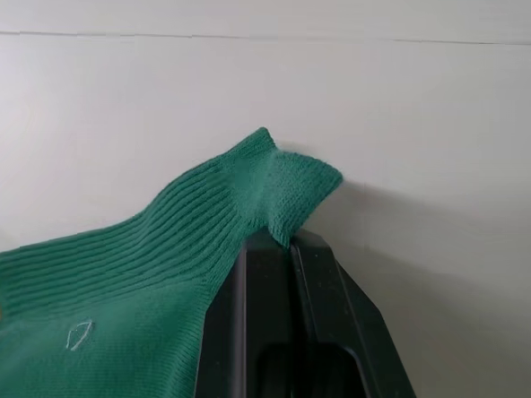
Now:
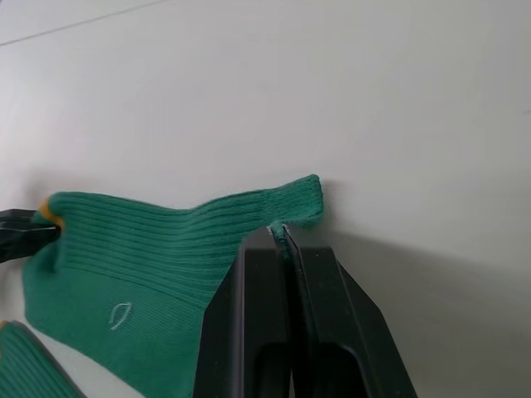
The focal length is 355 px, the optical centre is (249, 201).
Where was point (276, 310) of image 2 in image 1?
on the gripper
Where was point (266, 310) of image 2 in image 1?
on the gripper
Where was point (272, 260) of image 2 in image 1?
on the gripper
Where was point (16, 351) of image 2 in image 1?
out of view
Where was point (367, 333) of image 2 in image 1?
on the gripper
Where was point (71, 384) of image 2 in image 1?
out of view
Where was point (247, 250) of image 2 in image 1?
on the gripper
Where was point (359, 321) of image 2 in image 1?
on the gripper
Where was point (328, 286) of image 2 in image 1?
on the gripper
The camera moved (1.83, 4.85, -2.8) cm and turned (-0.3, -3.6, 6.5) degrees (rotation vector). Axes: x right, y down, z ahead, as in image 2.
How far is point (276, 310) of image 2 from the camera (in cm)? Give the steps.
Match in image 1: it moves with the camera, so can't triangulate
Depth by eye ≈ 6.1 cm
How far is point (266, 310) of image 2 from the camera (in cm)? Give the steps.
Match in image 1: it moves with the camera, so can't triangulate
Depth by eye ≈ 6.0 cm
